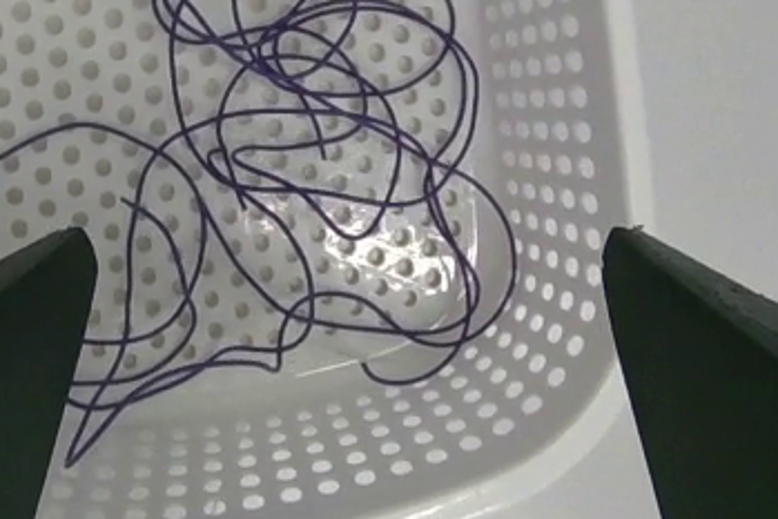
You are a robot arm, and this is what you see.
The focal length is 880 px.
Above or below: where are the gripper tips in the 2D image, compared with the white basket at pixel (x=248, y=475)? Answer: above
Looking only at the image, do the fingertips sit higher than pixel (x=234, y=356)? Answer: yes
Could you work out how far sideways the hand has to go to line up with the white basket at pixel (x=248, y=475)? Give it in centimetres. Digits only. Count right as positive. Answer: -3.2
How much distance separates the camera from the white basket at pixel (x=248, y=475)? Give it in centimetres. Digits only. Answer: 27.7
